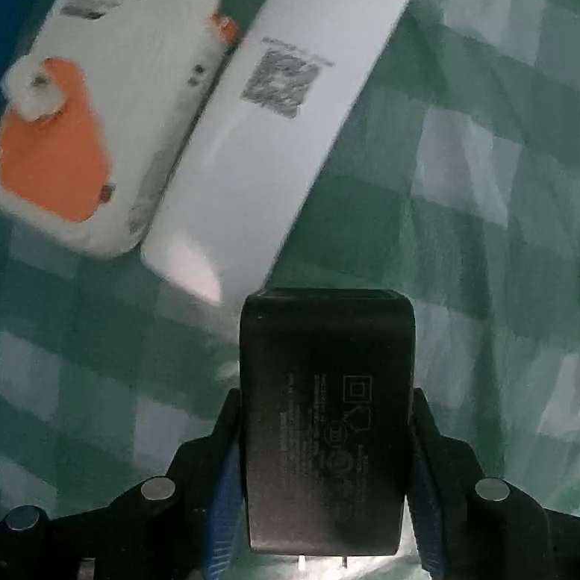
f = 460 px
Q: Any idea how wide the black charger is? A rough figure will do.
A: 4 cm
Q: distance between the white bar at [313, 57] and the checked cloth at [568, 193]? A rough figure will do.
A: 9 cm
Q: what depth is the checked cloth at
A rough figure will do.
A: 13 cm
